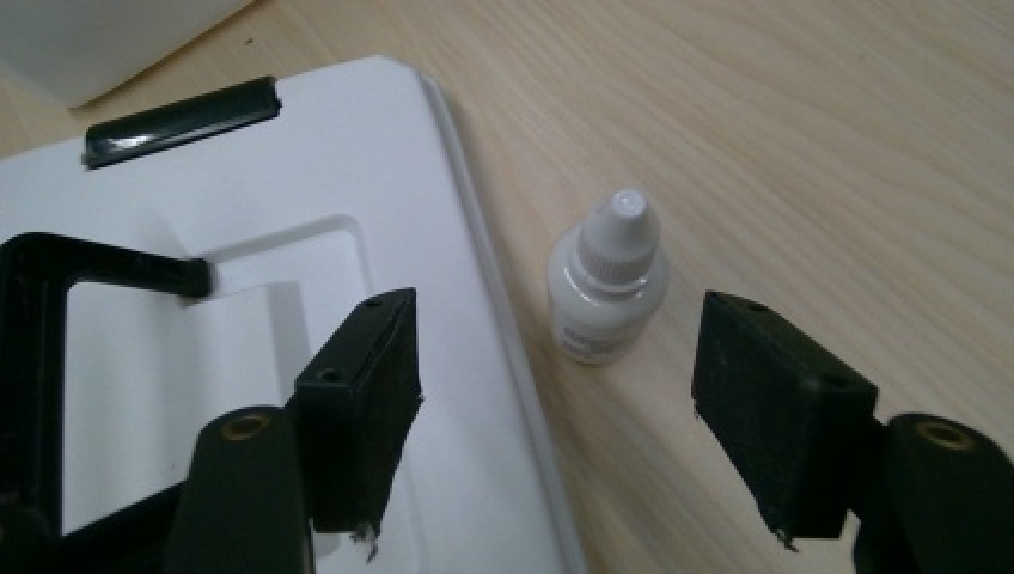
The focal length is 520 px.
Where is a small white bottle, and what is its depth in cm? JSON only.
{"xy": [606, 276], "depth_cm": 11.6}
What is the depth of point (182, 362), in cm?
15.3
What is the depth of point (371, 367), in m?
0.07
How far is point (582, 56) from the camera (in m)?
0.21
